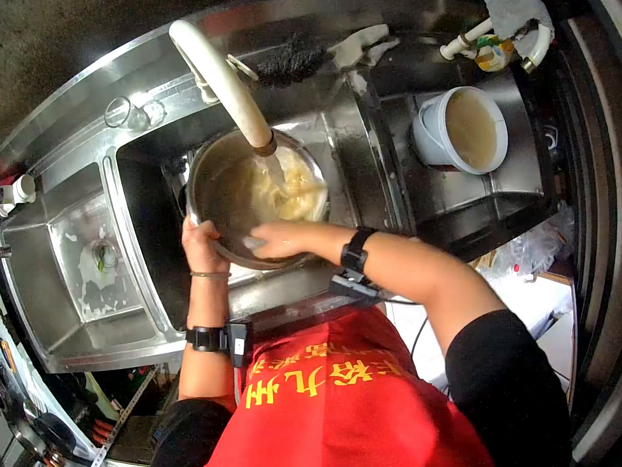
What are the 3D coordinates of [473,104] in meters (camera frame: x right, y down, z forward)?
(0.481, -0.375, 0.612)

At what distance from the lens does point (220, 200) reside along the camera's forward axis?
1.645 ft

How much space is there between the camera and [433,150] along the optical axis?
0.646 m

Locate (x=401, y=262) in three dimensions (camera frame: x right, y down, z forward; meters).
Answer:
(0.106, 0.034, 0.301)

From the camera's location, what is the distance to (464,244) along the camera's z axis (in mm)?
548

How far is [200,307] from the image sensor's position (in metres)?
0.346

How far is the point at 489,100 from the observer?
58.6 cm

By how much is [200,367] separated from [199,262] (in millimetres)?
151

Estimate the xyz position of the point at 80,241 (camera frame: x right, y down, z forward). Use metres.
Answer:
(-0.785, 0.033, 0.657)

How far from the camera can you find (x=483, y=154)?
2.107ft

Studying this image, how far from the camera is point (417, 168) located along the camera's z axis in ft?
2.583

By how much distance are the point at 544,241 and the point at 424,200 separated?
3.726 ft

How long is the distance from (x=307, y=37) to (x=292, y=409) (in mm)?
576

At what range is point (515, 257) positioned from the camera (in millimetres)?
1248

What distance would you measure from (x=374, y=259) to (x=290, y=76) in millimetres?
360

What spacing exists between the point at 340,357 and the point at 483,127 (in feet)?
2.391

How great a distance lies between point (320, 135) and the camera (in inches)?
28.52
